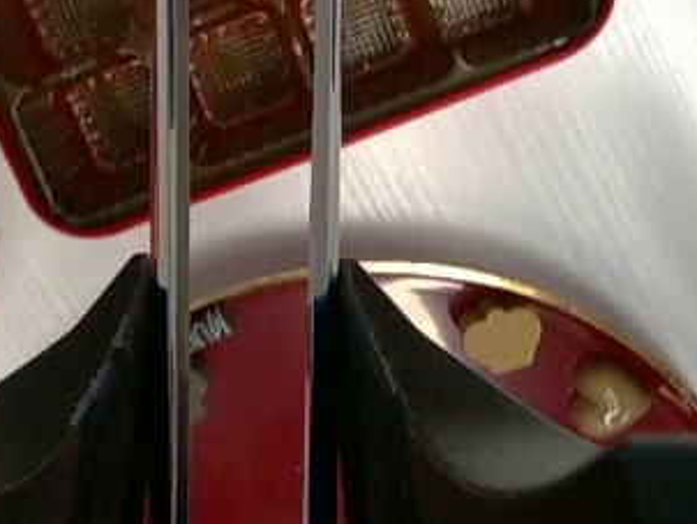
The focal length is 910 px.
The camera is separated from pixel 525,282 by 341 mm.
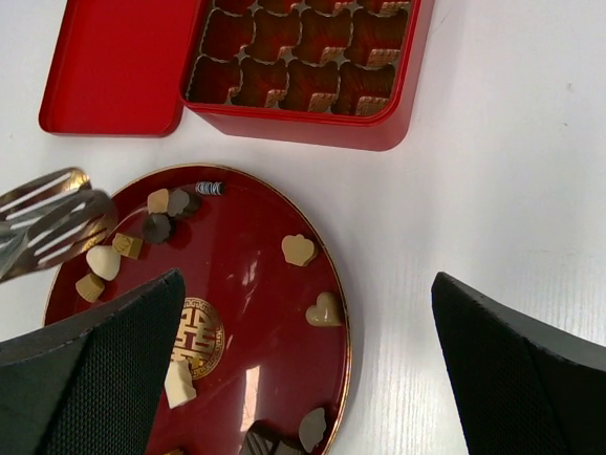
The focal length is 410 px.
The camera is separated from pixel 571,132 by 283 mm.
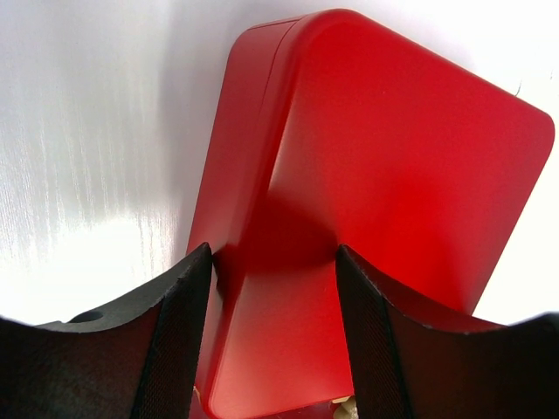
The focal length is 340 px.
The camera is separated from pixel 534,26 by 242 mm.
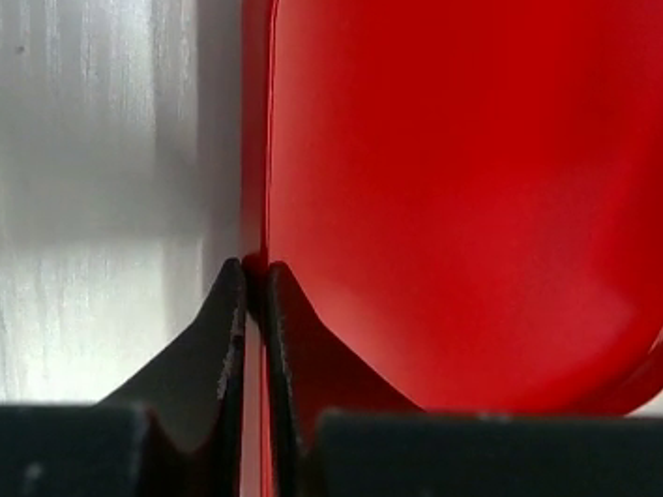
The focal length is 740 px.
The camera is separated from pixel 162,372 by 88 mm.
